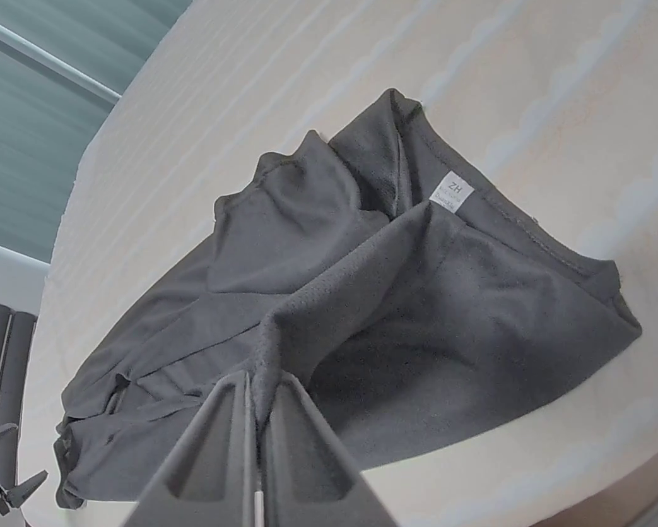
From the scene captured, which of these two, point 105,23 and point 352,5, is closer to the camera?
point 352,5

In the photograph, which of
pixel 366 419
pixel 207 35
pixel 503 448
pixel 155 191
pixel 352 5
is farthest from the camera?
pixel 207 35

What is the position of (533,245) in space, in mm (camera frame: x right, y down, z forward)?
(104, -6, 159)

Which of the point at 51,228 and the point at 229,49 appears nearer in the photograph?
the point at 229,49

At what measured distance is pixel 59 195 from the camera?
63.20 inches

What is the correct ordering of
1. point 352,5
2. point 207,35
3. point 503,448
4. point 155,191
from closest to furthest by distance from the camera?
point 503,448
point 352,5
point 155,191
point 207,35

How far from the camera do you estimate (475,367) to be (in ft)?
0.52

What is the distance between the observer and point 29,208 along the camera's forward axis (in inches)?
61.41

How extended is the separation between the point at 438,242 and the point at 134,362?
32.9 cm

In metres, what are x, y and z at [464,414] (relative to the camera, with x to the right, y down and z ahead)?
(0.067, 0.073, 0.155)

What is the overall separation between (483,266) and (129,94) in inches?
50.16

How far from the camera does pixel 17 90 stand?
100.7cm

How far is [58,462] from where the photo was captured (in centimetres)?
33.6

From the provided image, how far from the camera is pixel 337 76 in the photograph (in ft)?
0.93

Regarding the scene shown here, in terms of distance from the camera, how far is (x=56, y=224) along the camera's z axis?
1756mm

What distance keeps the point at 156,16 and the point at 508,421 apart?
1.74m

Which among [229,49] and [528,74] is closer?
[528,74]

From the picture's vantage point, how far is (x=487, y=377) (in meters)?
0.15

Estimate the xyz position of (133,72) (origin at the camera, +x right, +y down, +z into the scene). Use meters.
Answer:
(-0.945, -0.941, 1.244)

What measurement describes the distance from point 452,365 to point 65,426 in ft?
1.69

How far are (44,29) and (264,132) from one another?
1.60 meters

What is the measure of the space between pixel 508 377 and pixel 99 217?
797mm

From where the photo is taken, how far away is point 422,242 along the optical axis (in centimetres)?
18.2
